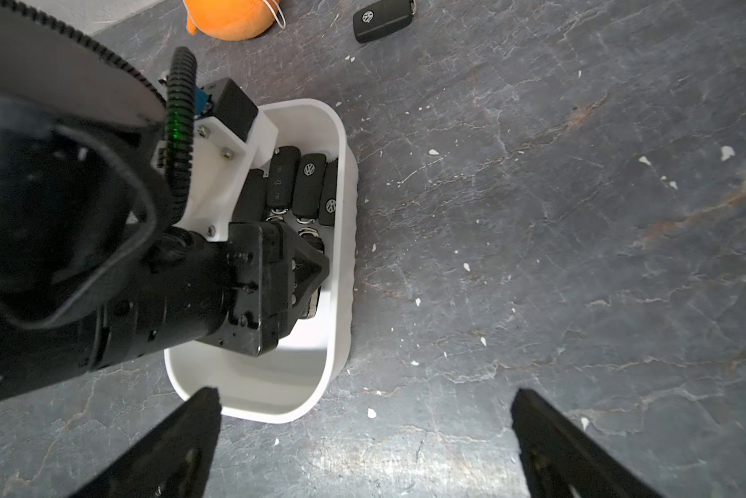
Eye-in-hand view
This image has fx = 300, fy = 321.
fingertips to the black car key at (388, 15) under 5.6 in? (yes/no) No.
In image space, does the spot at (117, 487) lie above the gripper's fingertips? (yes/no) No.
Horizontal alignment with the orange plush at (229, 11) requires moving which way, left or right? Left.
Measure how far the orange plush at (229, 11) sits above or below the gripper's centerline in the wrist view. Up 5.5 in.
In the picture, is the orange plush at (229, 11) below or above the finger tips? Above.
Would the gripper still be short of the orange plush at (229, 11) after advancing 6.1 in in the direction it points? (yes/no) Yes.
